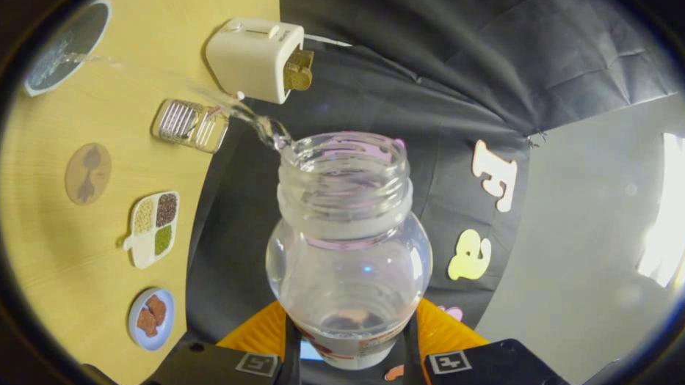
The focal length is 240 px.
Please verify whether the lens is less than 30 cm from pixel (242,133).
[A] No [B] Yes
A

How much more remote from the camera is pixel (448,181) than pixel (187,294)?
[A] 69.3 cm [B] 17.4 cm [C] 27.6 cm [D] 43.7 cm
C

depth of pixel (410,176)
[A] 122.3 cm [B] 84.2 cm [C] 177.7 cm [D] 57.9 cm
B

Is pixel (532,223) less than 50 cm away from where the picture was taken?
[A] No [B] Yes
A

Pixel (524,133) or pixel (231,223): which one is farther away from the camera?
[A] pixel (231,223) [B] pixel (524,133)
B

